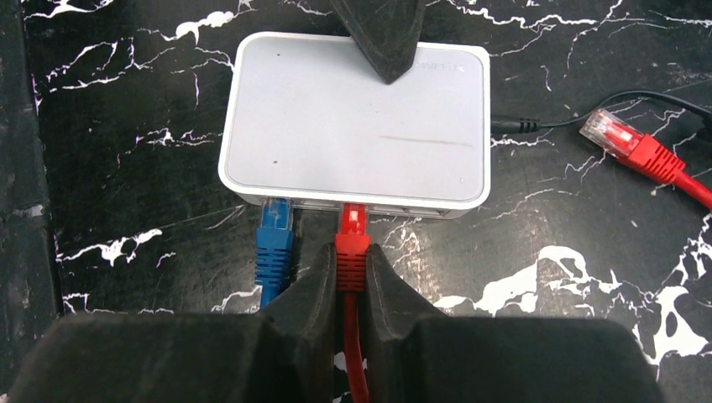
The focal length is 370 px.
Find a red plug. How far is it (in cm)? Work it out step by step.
Location: (631, 146)
Edge pixels: (643, 174), (659, 144)
Span in the image = √((659 − 643)² + (174 − 144)²) = 34 px
Actual span ≈ 1.4 cm
Depth = focal length × actual span ÷ span in the image = 370 × 1.4 ÷ 34 = 15.2 cm
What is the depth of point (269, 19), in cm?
17.5
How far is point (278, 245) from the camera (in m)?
0.139
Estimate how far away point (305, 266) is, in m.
0.153
